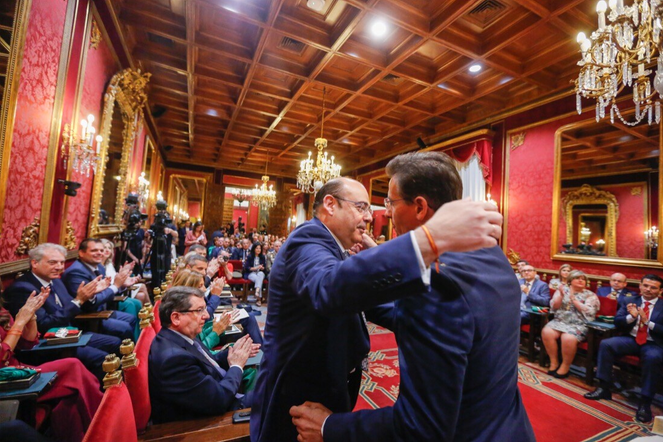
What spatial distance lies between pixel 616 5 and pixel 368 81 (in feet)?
11.0

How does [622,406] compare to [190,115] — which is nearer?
[622,406]

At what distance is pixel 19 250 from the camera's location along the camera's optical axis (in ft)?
7.67

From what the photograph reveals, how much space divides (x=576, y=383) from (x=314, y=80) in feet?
18.6

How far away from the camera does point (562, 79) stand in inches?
184

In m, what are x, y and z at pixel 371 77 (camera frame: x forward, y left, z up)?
(5.08, -0.69, 2.50)

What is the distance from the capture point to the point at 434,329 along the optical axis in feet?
2.11

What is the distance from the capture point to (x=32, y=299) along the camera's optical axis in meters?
1.96

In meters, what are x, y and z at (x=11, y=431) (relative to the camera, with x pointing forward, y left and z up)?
(1.23, 1.34, -0.88)

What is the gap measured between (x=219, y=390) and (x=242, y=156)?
34.1 ft

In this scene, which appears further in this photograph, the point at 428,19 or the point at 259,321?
the point at 259,321

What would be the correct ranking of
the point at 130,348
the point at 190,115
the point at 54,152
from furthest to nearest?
the point at 190,115, the point at 54,152, the point at 130,348

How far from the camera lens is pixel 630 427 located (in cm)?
254

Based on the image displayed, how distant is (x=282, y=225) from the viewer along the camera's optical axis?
1279cm

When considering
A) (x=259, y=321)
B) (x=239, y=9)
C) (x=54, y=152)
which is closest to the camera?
(x=54, y=152)

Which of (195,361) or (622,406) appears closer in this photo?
(195,361)

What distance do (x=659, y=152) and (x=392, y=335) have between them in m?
4.37

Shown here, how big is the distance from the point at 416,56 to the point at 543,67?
1882mm

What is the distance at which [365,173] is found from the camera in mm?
9904

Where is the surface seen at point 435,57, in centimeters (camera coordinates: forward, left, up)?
(465, -165, 260)

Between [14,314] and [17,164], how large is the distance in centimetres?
110

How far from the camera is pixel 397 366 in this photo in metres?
3.60

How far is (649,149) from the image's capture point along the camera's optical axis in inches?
159
